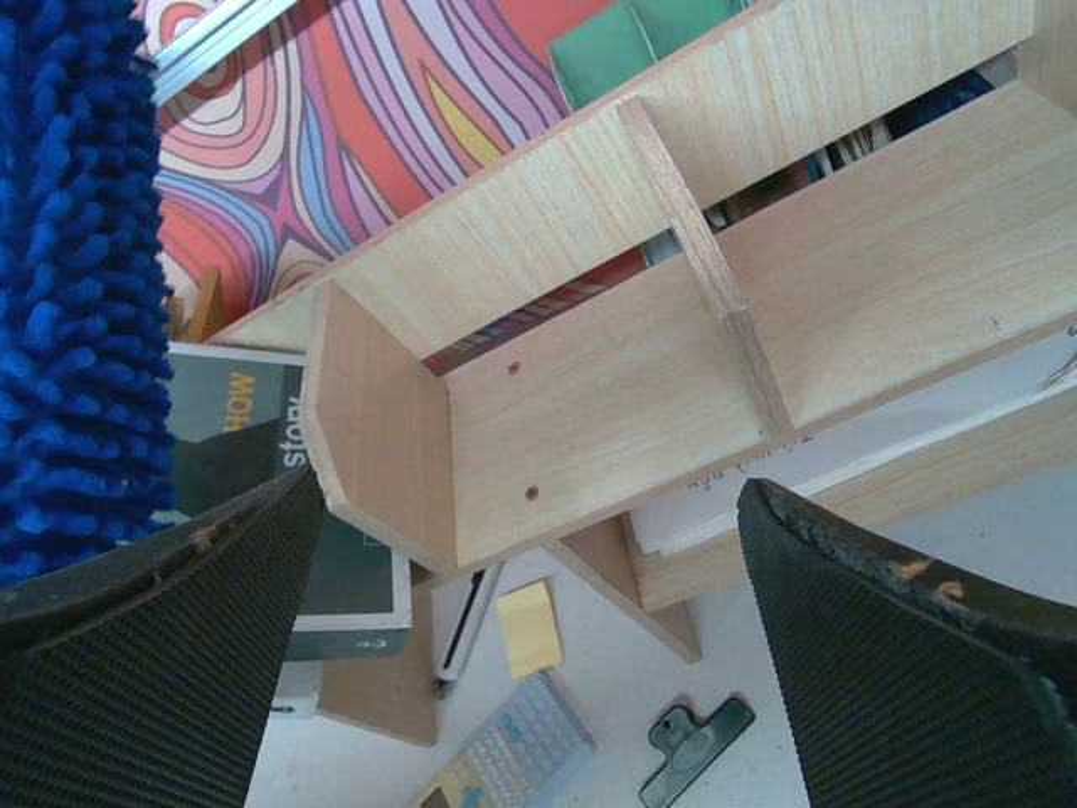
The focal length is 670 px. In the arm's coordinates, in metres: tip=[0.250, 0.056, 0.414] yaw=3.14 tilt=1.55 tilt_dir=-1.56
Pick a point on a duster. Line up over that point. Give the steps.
Duster: pixel (68, 287)
Spot straight below the gripper: (736, 681)
Error right in the image ≈ -0.141 m
Error up in the image ≈ 0.085 m
Image right, in the arm's axes = (cos(yaw), sin(yaw)) = (cos(3.14), sin(3.14)) = (-1.000, 0.002)
Image up, in the arm's axes = (-sin(yaw), cos(yaw)) = (-0.002, -1.000)
Move = error right × image right + error up × image up = -0.141 × (-1.000, 0.002) + 0.085 × (-0.002, -1.000) = (0.141, -0.085) m
Target = tip + move = (0.250, 0.056) + (0.141, -0.085) = (0.391, -0.029) m
Length of the move = √(0.141² + (-0.085)²) = 0.165 m
Lined up already (within 0.02 m)? 0.165 ≥ 0.02, so no
